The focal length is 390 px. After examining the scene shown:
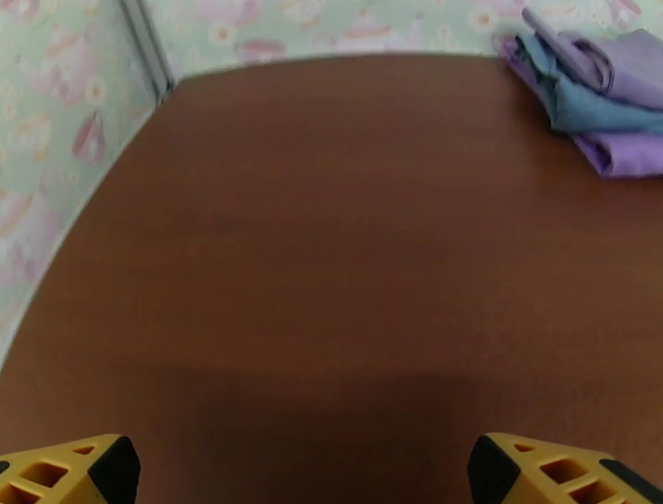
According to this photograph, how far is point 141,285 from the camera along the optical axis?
21.4cm

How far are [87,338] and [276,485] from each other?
0.466 ft

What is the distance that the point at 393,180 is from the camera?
0.243 m

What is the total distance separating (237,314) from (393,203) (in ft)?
0.361

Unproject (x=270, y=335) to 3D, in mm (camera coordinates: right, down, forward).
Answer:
(-29, 40, 182)

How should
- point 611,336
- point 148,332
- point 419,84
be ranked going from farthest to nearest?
point 419,84 → point 148,332 → point 611,336

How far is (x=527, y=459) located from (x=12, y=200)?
39.4cm

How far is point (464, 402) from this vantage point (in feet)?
0.489

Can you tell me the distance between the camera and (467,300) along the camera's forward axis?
0.181 metres

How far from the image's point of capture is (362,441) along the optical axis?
0.475 ft

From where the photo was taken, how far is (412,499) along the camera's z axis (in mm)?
126

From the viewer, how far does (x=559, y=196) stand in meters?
0.218

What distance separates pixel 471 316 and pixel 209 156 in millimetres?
226

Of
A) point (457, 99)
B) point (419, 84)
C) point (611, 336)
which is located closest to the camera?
point (611, 336)

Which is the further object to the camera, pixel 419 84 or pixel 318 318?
pixel 419 84

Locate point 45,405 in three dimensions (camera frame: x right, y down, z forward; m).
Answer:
(-0.165, 0.088, 0.165)

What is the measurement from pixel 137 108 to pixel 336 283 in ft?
1.310

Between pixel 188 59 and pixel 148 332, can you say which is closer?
pixel 148 332

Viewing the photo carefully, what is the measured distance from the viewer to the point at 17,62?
233 millimetres

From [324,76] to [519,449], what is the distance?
0.362 m

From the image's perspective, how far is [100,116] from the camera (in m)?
0.369

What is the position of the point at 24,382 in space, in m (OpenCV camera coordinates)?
(-0.193, 0.081, 0.175)

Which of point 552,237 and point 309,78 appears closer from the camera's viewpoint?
point 552,237
